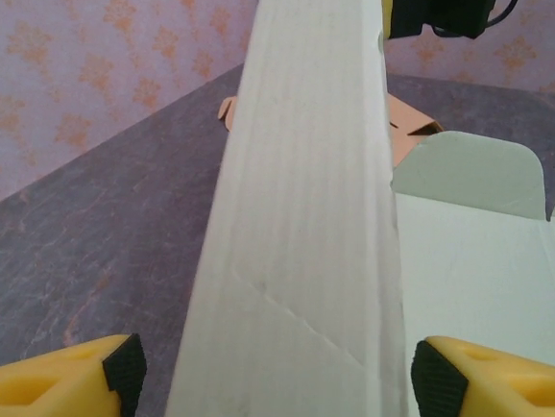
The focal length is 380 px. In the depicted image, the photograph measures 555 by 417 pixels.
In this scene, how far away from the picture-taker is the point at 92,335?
0.319 meters

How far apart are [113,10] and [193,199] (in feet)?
1.094

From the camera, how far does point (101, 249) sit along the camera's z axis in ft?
1.322

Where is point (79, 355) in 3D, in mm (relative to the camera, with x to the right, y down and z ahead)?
(-41, 30, 76)

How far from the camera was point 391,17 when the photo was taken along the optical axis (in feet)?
0.648

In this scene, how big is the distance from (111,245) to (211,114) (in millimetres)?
311

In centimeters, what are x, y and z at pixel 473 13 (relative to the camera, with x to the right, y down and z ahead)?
(11.1, -11.0, 21.4)

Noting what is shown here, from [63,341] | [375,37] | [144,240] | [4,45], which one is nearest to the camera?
[375,37]

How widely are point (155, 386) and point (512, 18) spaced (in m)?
0.684

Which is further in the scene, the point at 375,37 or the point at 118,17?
the point at 118,17

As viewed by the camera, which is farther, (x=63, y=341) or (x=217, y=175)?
(x=217, y=175)

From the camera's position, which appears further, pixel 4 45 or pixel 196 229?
pixel 4 45

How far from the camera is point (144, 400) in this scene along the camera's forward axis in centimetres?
27.2

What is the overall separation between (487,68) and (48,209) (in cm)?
69.9

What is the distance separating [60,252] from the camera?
407 millimetres

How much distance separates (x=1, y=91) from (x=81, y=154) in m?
0.132

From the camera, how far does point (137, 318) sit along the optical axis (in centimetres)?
32.9

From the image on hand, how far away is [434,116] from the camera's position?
21.97 inches

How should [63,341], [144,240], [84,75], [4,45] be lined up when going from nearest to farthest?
[63,341] → [144,240] → [4,45] → [84,75]

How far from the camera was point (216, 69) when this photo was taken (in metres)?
0.766

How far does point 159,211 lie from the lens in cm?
44.5

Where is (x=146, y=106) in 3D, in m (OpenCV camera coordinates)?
(-0.228, -0.178, 0.655)

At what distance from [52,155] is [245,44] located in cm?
46.6
